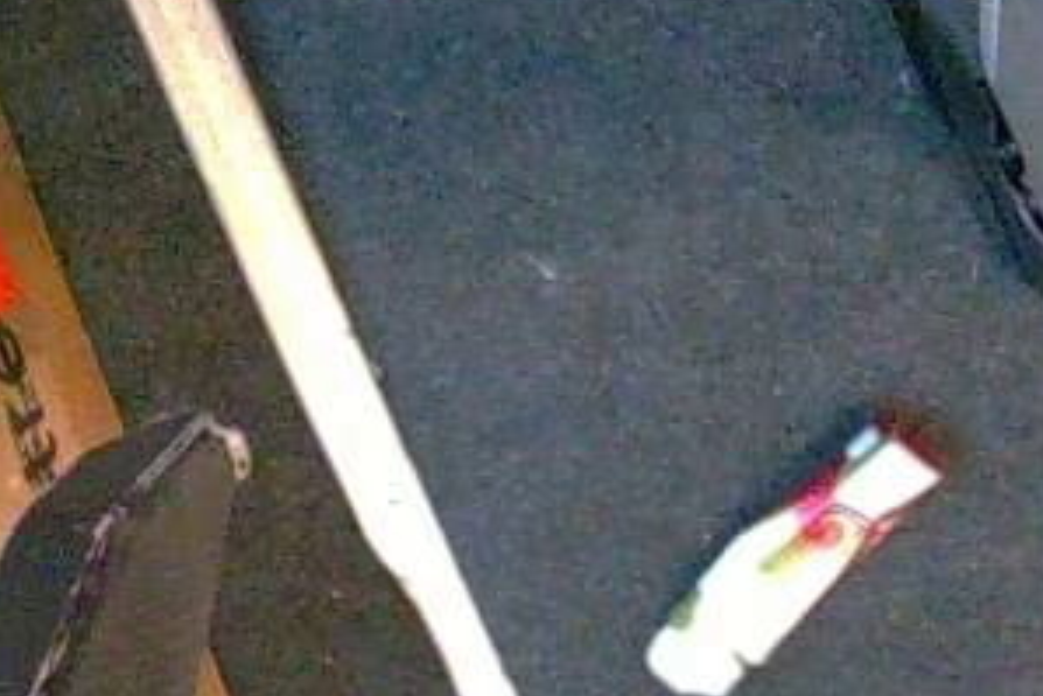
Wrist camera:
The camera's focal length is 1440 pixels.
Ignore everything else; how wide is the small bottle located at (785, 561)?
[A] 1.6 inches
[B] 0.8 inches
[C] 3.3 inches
[A]
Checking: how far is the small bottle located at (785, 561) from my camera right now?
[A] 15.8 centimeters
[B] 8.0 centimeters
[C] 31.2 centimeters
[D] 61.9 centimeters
[D]
